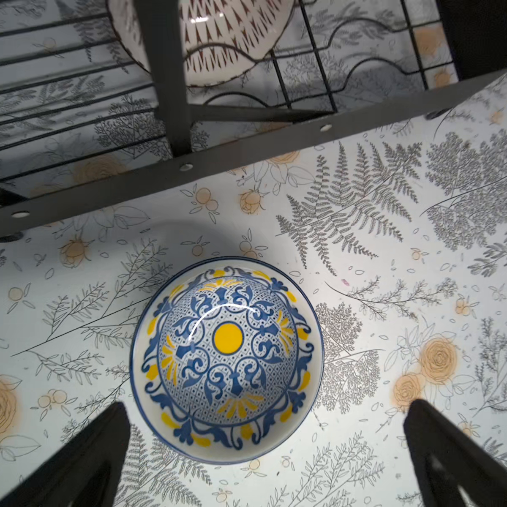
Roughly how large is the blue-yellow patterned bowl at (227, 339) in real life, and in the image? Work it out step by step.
True size ≈ 12.1 cm
Edges: (130, 360), (323, 360)
Size in pixels = 323 − 130 = 193 px
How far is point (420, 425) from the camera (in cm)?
8.3
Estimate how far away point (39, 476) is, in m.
0.07
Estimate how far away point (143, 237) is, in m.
0.22
